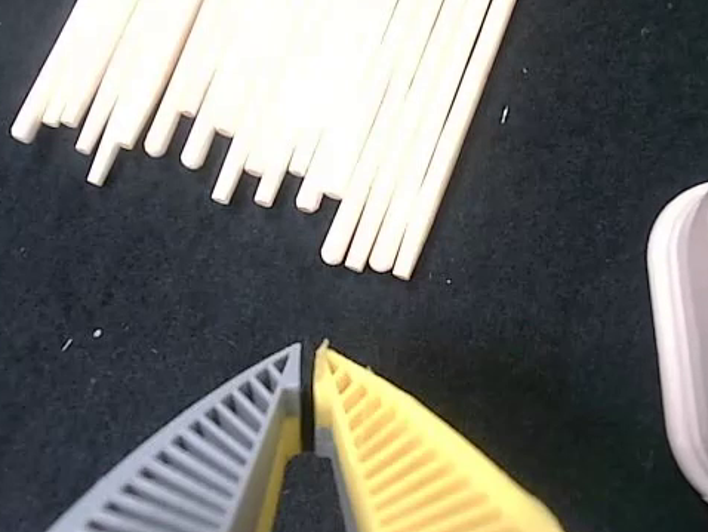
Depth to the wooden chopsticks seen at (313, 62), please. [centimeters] In camera coordinates, the wooden chopsticks seen at (313, 62) has a depth of 17.3 centimeters.
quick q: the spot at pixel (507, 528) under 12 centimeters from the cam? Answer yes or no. yes
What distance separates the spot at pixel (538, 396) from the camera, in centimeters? From the lens, the spot at pixel (538, 396) is about 14.8 centimeters away.
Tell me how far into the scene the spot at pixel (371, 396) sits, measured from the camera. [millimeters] The distance between the lens and the spot at pixel (371, 396) is 122 millimeters.
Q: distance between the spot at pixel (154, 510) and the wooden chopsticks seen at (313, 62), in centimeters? The actual distance between the spot at pixel (154, 510) and the wooden chopsticks seen at (313, 62) is close to 12.0 centimeters.
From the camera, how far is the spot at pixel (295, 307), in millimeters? The camera sees the spot at pixel (295, 307) at a depth of 159 millimeters.
